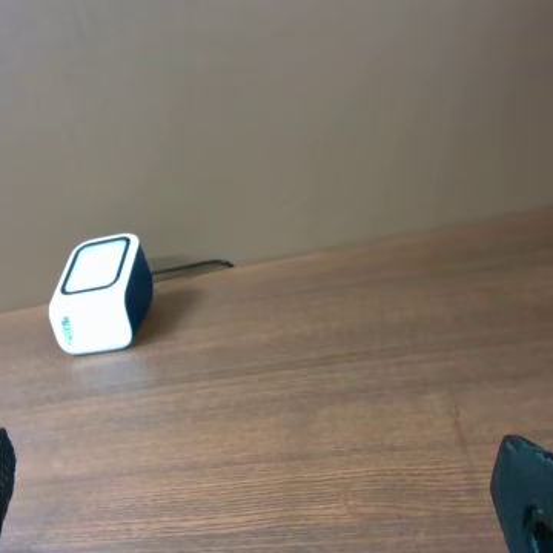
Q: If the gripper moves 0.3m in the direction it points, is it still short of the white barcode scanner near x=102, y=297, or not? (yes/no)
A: Yes.
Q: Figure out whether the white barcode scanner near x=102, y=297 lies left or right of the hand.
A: The side of the gripper that the white barcode scanner near x=102, y=297 is on is the left.
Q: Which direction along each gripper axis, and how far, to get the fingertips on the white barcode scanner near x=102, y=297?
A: The hand-frame displacement from the fingertips to the white barcode scanner near x=102, y=297 is 0.158m left, 0.162m down and 0.382m forward.
